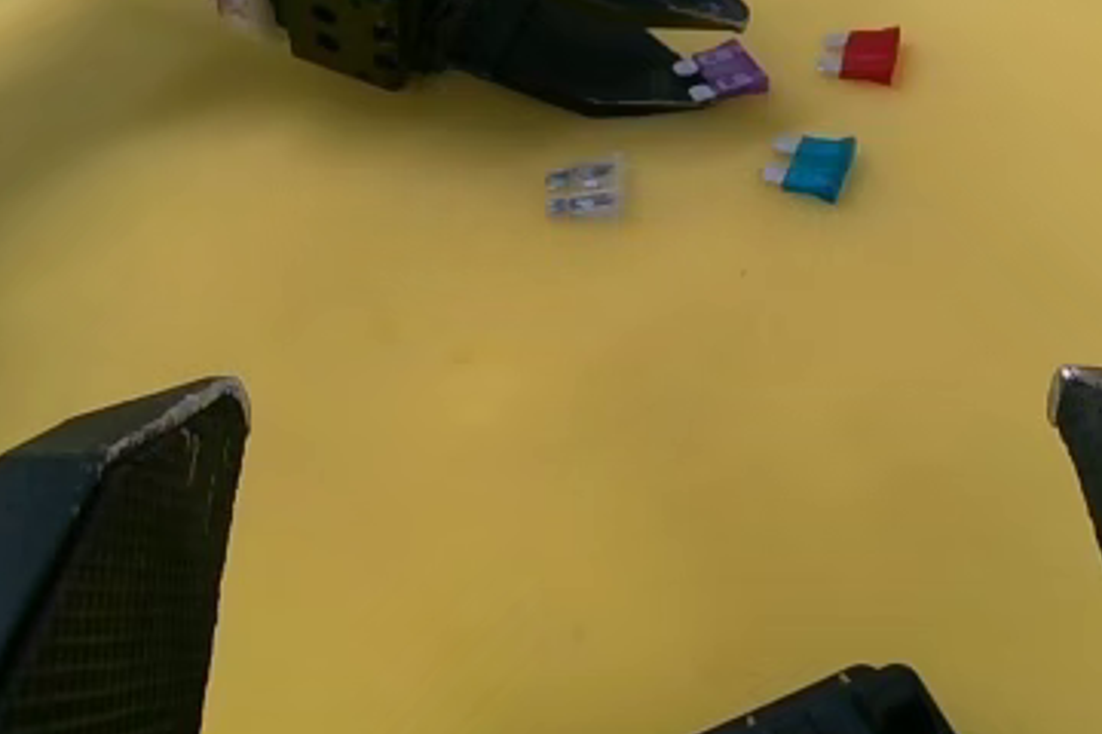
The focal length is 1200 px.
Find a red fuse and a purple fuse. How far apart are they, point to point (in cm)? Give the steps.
Red fuse: at (867, 53), depth ≈ 27.5 cm
Purple fuse: at (723, 71), depth ≈ 27.5 cm
Difference across the image ≈ 3.4 cm
Depth difference = 27.5 - 27.5 = 0.0 cm
Straight-line distance = √(difference across the image² + depth difference²) = √(3.4² + 0.0²) = 3.4 cm
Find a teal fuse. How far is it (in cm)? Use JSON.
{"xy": [821, 160], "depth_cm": 25.4}
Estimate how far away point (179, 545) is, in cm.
8.7
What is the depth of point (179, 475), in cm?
8.8
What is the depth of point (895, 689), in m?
0.154
